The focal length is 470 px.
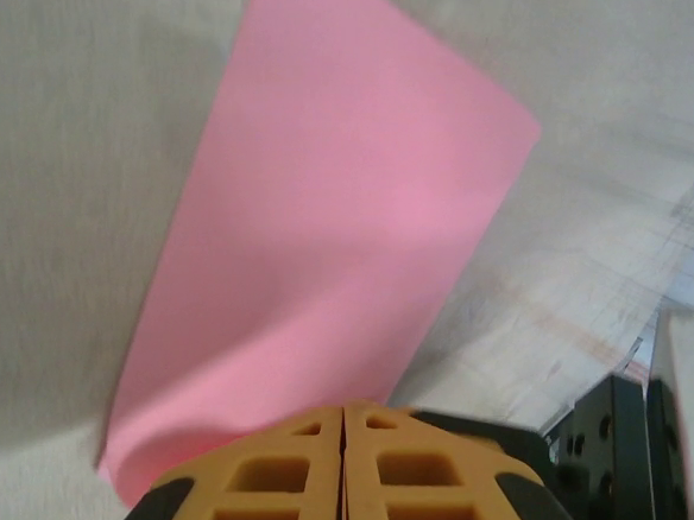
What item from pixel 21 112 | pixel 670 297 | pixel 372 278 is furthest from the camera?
pixel 670 297

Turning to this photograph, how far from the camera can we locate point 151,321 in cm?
8.2

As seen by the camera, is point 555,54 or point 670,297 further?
point 670,297

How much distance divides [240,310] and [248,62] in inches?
1.92

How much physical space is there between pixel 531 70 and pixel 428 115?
0.042 meters

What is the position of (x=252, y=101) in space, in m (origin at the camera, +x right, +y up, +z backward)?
(-0.015, 0.026, -0.075)

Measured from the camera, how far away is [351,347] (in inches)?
5.24

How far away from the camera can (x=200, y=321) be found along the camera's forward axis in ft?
0.295

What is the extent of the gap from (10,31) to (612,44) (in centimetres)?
16.8

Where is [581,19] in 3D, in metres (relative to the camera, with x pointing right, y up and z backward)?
(0.067, 0.069, -0.131)

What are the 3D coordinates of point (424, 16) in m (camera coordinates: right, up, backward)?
(0.015, 0.048, -0.091)

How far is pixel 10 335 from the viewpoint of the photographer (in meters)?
0.066

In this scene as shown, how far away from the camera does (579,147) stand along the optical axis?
175 mm

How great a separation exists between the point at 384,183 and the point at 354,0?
0.040m

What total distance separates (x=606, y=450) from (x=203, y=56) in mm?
133

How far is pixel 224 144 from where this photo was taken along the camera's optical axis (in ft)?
0.246

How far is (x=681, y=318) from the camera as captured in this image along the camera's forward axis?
0.080 m

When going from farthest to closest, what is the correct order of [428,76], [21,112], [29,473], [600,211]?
[600,211]
[428,76]
[29,473]
[21,112]

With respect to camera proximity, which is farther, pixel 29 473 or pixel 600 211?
pixel 600 211

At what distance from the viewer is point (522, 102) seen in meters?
0.131

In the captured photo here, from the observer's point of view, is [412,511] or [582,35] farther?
[582,35]

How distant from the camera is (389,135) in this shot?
10.1 centimetres
